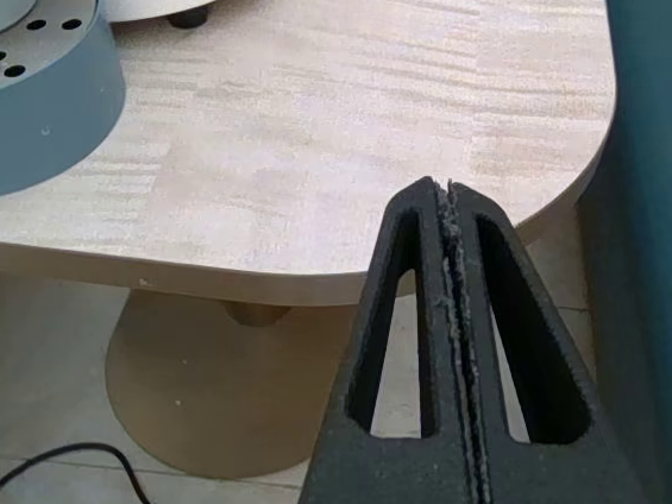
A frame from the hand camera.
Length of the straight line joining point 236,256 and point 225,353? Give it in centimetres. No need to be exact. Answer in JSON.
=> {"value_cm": 83}
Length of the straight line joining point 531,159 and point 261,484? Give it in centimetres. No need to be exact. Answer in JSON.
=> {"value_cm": 78}
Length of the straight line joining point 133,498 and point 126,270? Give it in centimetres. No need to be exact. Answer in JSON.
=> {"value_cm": 78}
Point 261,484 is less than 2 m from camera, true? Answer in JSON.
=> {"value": true}
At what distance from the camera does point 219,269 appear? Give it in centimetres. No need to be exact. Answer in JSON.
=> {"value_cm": 30}
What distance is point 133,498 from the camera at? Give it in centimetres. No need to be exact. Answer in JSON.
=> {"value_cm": 100}
